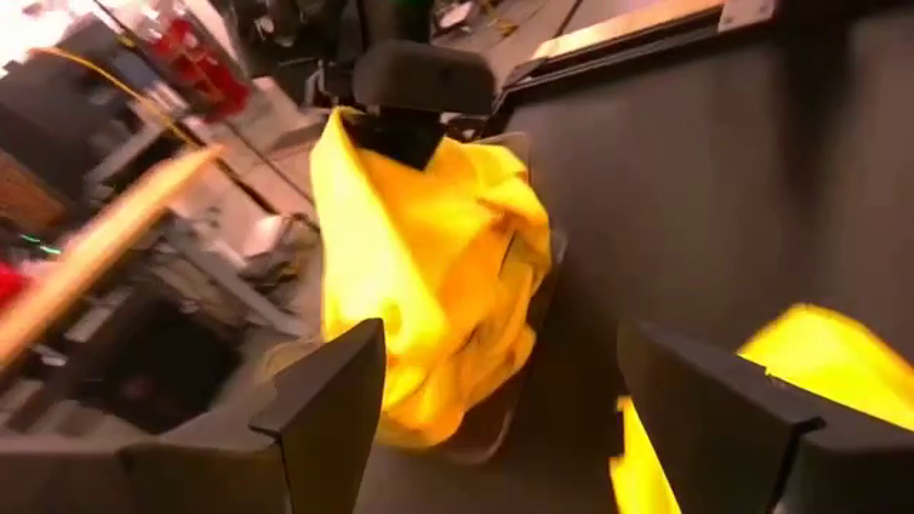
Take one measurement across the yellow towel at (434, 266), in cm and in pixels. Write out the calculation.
Actual size ≈ 17.1 cm
Edges: (427, 164), (447, 436)
Size in the image = √((447 - 427)² + (436 - 164)²) = 273 px
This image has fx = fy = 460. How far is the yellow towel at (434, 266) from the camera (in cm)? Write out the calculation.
Distance from the camera = focal length × actual size / size in the image = 460 × 17.1 / 273 = 28.8 cm
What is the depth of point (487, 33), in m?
3.662
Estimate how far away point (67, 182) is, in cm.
210.1
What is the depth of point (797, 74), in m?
0.423
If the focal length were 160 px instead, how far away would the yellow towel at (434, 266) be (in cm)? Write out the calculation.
Distance from the camera = focal length × actual size / size in the image = 160 × 17.1 / 273 = 10.0 cm
